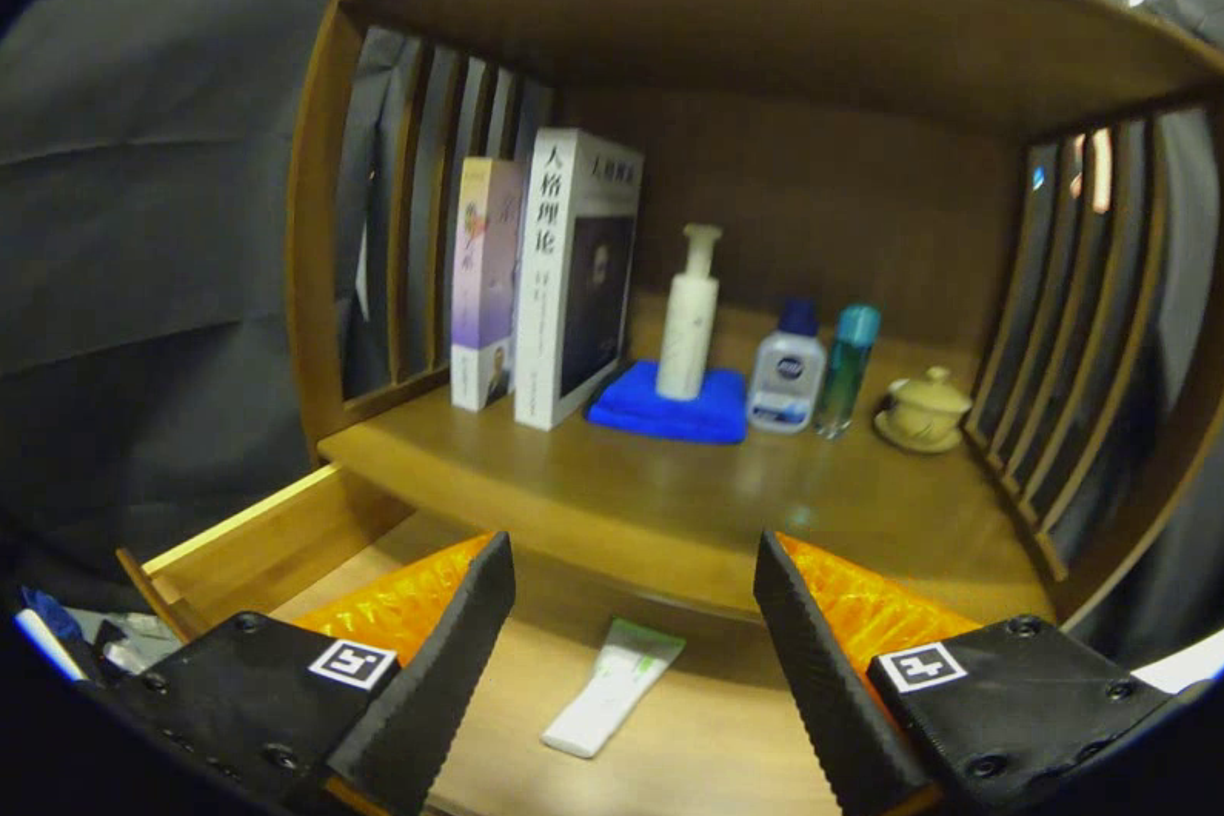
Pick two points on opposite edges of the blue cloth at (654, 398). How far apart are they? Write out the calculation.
Real size ≈ 12.5 cm
Edge pixels: (602, 393), (744, 409)
Size in pixels = √((744 − 602)² + (409 − 393)²) = 143 px
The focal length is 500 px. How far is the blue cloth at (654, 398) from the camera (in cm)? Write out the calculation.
Depth = focal length × real size ÷ size in pixels = 500 × 12.5 ÷ 143 = 43.7 cm
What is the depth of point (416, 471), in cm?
31.1
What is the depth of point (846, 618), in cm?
9.1
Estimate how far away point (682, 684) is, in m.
0.263
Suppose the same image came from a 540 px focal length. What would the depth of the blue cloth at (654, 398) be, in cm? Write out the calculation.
Depth = focal length × real size ÷ size in pixels = 540 × 12.5 ÷ 143 = 47.2 cm
